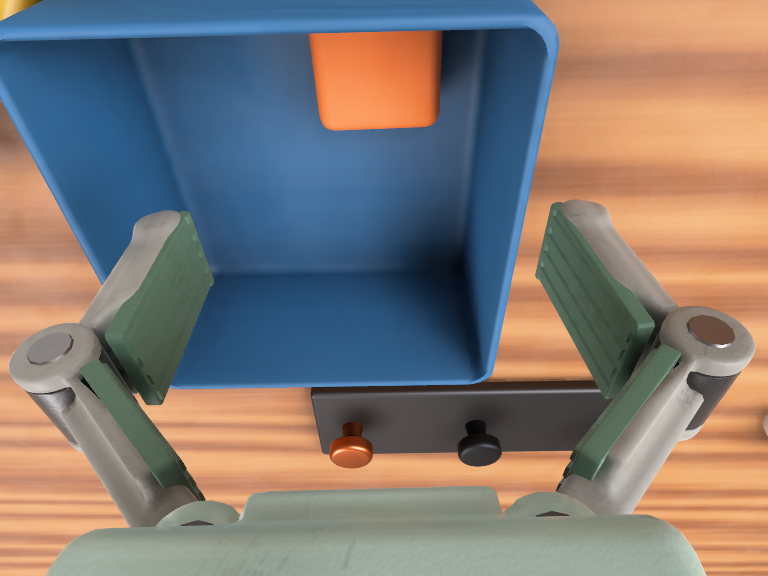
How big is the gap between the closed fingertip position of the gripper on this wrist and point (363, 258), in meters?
0.155

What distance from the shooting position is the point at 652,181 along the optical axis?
264 mm

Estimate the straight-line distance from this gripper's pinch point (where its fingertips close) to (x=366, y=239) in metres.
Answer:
0.146

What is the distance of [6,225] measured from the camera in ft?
0.921

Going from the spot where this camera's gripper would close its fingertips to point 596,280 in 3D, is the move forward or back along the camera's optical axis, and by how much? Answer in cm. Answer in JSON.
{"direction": "back", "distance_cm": 3.0}

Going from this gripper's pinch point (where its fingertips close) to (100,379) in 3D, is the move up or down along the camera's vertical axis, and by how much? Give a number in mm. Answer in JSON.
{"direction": "down", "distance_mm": 29}

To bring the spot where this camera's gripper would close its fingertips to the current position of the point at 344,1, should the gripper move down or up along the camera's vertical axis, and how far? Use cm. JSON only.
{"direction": "up", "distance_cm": 6.9}

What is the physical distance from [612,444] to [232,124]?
0.218 m

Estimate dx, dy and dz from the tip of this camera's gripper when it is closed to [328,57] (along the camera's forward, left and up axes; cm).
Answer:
(4.9, 1.9, 7.3)

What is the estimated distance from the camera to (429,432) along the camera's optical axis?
407 mm

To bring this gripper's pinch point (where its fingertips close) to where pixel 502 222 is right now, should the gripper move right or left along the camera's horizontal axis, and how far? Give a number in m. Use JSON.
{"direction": "right", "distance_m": 0.047}

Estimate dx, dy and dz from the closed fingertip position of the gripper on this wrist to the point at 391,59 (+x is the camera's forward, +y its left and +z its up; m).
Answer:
(0.049, -0.005, 0.073)

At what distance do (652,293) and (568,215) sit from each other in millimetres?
29

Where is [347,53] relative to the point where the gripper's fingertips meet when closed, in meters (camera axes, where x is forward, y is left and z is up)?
(0.048, 0.012, 0.074)

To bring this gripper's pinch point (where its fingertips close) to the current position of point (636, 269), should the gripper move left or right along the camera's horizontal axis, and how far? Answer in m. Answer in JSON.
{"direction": "right", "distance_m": 0.055}

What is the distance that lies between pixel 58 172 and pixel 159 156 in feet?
0.251

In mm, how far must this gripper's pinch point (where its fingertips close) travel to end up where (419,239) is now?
148

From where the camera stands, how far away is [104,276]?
0.620ft

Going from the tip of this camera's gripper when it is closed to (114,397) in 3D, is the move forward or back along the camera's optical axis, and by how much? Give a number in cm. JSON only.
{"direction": "back", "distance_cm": 5.1}

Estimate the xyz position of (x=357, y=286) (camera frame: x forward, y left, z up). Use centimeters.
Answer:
(28.4, 1.5, 0.1)
